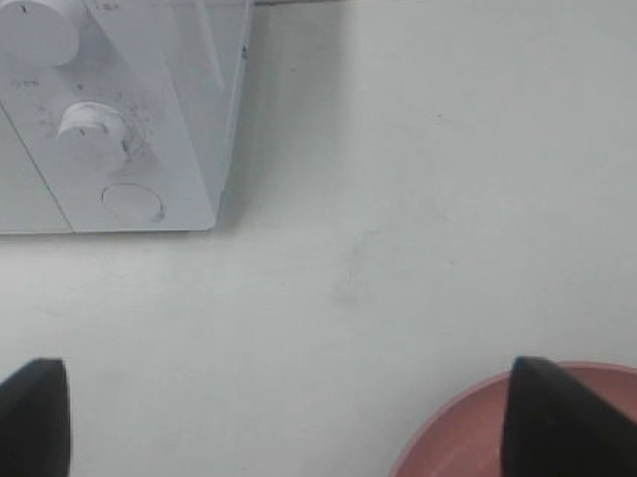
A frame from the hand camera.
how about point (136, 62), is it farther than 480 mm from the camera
No
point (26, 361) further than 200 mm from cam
Yes
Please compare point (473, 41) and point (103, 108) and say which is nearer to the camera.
point (103, 108)
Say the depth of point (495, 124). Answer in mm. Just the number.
527
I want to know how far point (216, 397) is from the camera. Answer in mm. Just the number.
412
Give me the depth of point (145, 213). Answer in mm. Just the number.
450
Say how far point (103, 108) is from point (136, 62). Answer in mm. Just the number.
36
